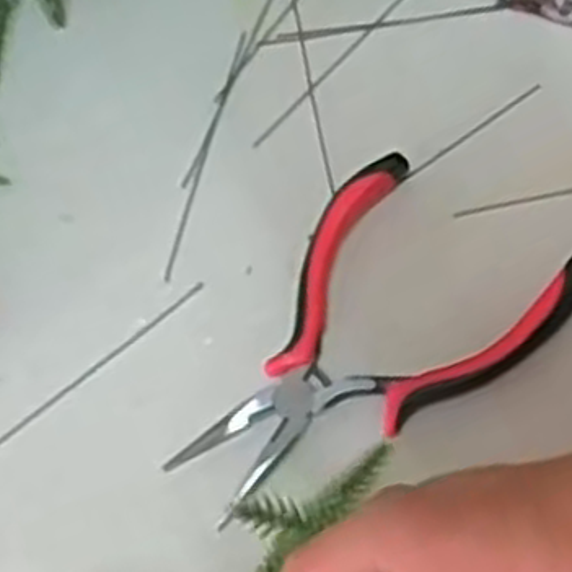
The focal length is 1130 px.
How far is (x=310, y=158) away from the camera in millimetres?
402

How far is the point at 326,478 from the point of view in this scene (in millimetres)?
352

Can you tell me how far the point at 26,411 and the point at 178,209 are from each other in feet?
0.279

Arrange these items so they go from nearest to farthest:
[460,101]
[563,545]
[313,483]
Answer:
[563,545], [313,483], [460,101]

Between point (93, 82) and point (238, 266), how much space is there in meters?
0.093

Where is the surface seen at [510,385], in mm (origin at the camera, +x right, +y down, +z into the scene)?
(73, 32, 363)

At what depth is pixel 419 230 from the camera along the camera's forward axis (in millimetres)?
389

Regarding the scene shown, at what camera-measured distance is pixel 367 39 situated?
418 millimetres

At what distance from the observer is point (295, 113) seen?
16.09 inches

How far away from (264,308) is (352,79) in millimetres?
94

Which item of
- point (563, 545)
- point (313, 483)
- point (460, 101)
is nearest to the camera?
point (563, 545)

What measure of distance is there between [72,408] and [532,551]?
205 mm

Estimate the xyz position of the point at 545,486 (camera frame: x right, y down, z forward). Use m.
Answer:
(0.051, 0.040, 0.220)

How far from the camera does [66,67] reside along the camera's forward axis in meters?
0.429

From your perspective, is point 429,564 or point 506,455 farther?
point 506,455

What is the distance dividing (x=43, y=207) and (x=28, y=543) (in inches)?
4.59

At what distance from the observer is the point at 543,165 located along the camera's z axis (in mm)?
391

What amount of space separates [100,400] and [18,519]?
0.044 m

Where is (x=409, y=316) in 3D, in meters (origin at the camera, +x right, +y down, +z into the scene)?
(0.042, 0.010, 0.381)

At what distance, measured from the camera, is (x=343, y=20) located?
0.421m

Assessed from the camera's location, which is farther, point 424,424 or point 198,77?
point 198,77

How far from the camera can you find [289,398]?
0.365 m
